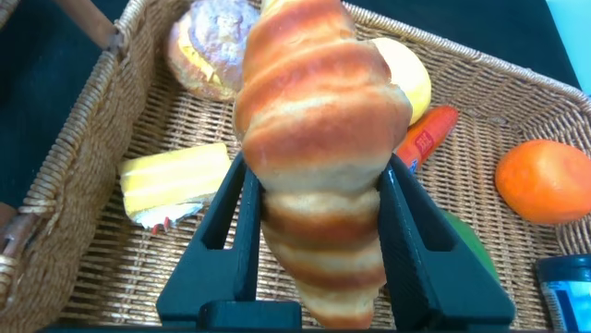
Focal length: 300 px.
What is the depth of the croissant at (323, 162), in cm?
9.6
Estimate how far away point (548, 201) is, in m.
0.240
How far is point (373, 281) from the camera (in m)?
0.114
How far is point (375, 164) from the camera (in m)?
0.093
